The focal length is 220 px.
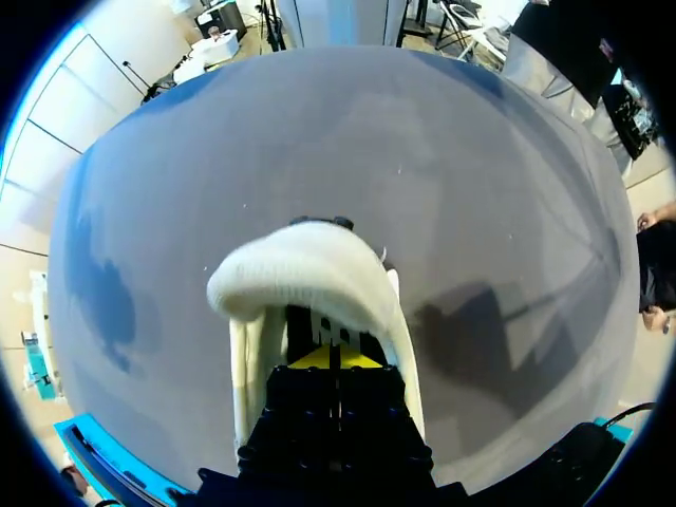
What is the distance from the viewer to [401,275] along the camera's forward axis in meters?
0.160

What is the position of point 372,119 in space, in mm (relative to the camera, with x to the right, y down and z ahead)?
(34, -131, 180)

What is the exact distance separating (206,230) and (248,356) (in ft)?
0.458

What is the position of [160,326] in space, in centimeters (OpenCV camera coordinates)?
(-17.5, 6.8, 16.3)

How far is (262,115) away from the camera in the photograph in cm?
18.8

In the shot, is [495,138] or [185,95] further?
[185,95]

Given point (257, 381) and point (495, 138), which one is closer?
point (257, 381)

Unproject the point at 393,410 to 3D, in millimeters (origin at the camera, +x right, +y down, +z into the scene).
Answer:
(19, 51, 61)

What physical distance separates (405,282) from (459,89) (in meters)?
0.251

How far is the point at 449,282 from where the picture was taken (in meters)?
0.157

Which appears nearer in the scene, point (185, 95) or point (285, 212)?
point (285, 212)

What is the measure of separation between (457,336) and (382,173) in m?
0.145

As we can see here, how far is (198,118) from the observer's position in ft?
0.642

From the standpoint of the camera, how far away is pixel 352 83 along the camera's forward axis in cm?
18.9

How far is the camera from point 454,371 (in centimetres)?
14.6

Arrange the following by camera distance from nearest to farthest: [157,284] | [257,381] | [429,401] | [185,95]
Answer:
[257,381]
[429,401]
[157,284]
[185,95]

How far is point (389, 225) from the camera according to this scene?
6.50 inches

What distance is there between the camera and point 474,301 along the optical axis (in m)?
0.153

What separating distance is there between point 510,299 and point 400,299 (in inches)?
4.22

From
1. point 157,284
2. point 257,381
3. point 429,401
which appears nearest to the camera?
point 257,381

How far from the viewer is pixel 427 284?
157 mm

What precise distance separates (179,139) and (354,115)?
0.686 ft

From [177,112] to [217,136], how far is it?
0.401ft
